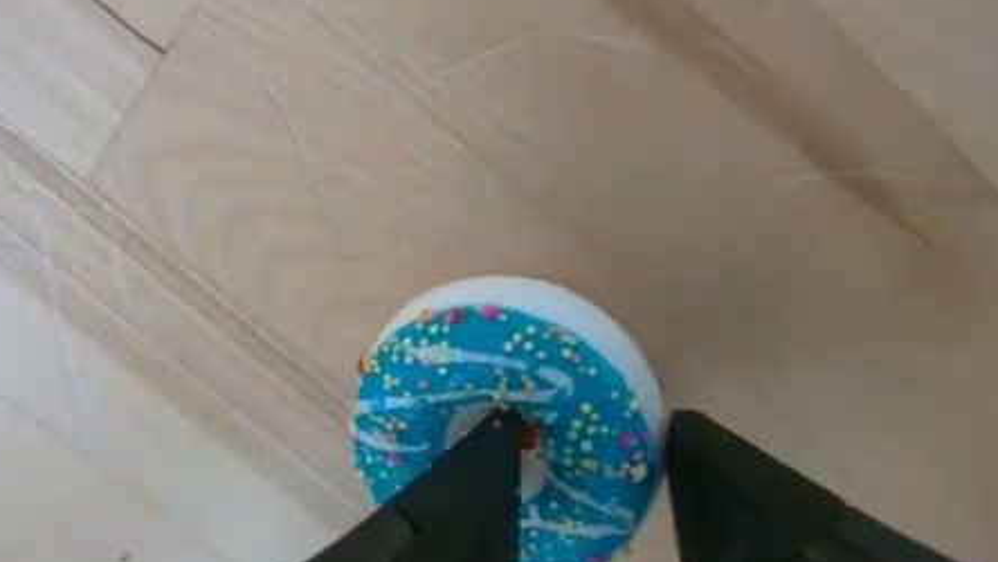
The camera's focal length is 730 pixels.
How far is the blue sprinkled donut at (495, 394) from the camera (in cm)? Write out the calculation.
True span ≈ 4.3 cm
Edge pixels: (375, 342), (652, 500)
Apparent span = √((652 - 375)² + (500 - 342)²) = 319 px
Depth = focal length × true span / apparent span = 730 × 4.3 / 319 = 9.8 cm
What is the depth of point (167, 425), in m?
0.135
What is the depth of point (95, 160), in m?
0.119
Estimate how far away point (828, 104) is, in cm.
10.4
